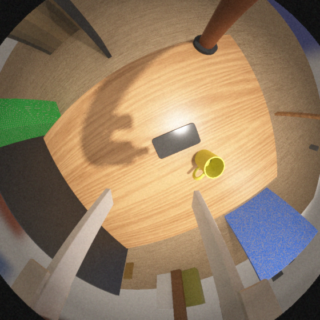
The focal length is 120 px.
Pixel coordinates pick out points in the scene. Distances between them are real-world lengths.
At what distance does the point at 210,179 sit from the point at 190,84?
1.136 feet

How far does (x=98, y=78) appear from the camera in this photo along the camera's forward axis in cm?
100.6

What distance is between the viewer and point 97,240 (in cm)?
41.9

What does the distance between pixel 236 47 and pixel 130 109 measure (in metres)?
0.511

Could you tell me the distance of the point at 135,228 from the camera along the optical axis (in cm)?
50.3

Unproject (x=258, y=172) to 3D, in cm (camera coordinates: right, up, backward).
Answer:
(45.1, -5.9, -43.0)

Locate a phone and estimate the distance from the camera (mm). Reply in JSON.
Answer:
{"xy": [176, 140], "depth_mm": 381}

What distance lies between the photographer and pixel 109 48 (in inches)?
35.17

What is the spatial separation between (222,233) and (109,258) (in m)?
2.046

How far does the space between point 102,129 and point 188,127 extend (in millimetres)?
285

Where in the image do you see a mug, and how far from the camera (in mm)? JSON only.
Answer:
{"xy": [211, 167], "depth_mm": 385}

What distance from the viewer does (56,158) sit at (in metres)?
0.400

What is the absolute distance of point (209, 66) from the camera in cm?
31.2

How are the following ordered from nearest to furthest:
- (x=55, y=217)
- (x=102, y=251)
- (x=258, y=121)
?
(x=55, y=217), (x=258, y=121), (x=102, y=251)

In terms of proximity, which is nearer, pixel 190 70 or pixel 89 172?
pixel 190 70

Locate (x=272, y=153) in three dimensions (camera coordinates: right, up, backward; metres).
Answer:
(0.529, 0.031, -0.404)

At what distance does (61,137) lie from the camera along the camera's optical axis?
1.231 feet

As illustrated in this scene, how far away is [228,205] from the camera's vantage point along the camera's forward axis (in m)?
0.474

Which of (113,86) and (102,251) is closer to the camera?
(113,86)
